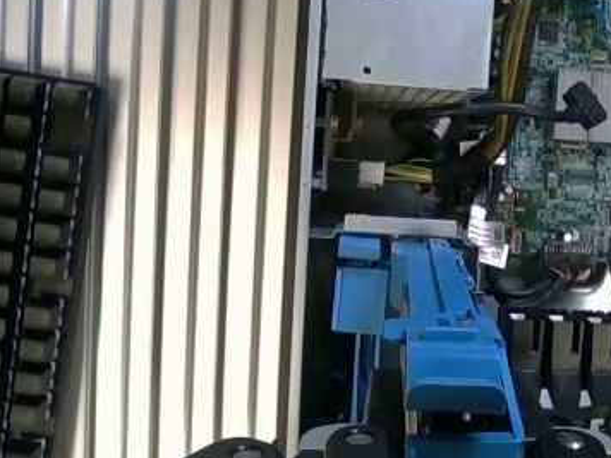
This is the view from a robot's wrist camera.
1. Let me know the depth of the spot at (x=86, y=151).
0.413 m
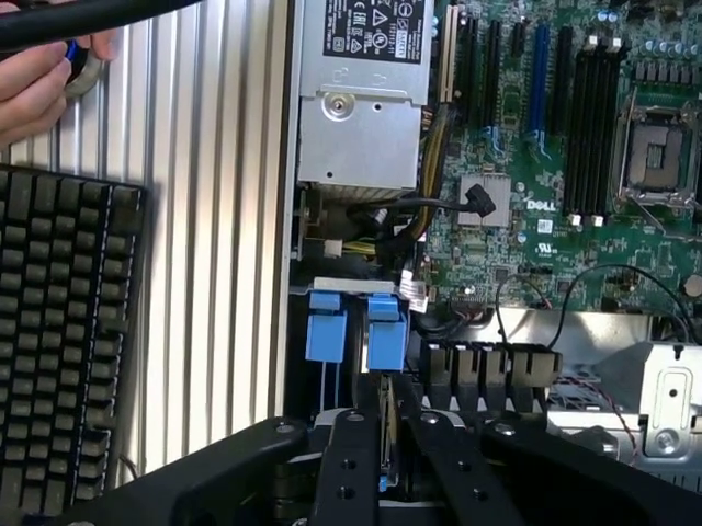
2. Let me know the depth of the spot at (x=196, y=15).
0.375 m
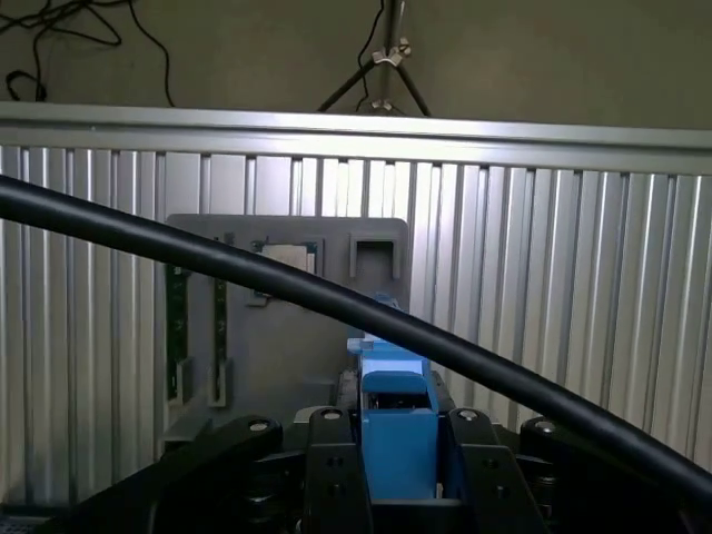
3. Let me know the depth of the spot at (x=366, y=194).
0.374 m
